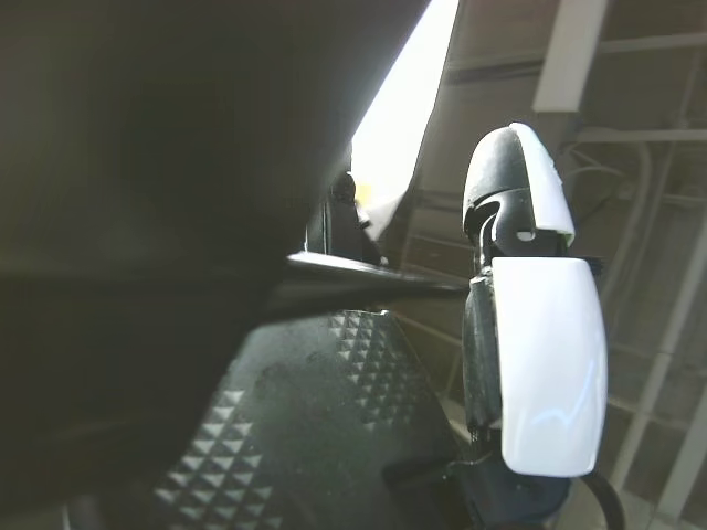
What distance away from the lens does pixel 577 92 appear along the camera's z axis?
5.480 feet

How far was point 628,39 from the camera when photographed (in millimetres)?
1621

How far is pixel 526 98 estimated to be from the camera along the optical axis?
181.5 cm

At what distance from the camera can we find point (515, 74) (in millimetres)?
1821

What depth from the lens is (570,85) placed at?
66.35 inches

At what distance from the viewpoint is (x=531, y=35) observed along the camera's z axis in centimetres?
175.7
